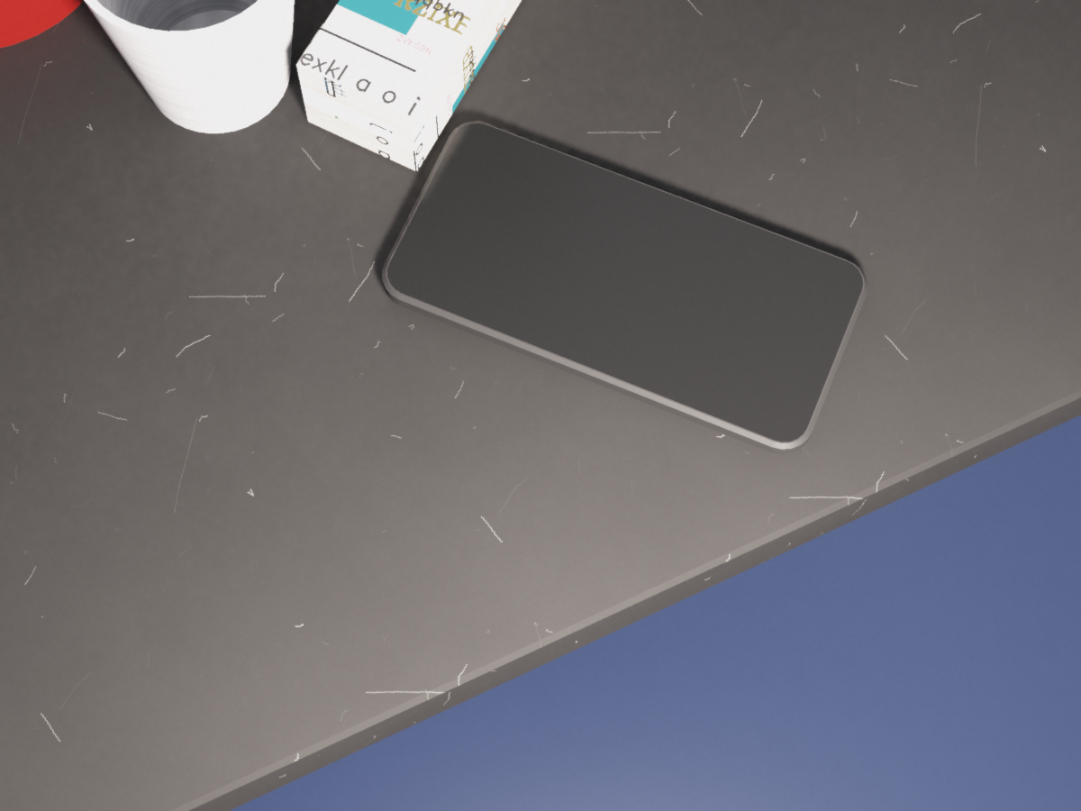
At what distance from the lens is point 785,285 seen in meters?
0.641

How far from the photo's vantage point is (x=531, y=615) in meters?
0.604

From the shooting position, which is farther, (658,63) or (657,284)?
(658,63)

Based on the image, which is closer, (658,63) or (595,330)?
(595,330)

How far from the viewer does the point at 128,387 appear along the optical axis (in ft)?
2.076

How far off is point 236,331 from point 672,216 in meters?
0.159

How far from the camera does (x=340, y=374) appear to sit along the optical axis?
635 mm

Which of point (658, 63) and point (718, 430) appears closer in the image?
point (718, 430)

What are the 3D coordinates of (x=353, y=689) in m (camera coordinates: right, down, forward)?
(-0.061, 0.093, 0.594)

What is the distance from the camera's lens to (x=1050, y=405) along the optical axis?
0.635m

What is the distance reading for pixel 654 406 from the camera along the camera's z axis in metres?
0.632

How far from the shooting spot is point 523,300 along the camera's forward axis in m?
0.638

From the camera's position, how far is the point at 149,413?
629mm

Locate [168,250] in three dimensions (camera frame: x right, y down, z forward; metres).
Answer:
(-0.133, -0.055, 0.652)

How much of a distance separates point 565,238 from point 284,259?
10.1cm

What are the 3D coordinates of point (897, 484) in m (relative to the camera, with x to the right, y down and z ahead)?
(0.123, 0.027, 0.628)

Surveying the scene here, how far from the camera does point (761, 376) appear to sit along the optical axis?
628mm

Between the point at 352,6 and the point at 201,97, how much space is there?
6.2 centimetres

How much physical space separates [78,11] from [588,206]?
21.0 centimetres

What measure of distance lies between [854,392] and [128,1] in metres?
0.292

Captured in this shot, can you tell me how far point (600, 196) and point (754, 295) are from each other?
0.066 metres
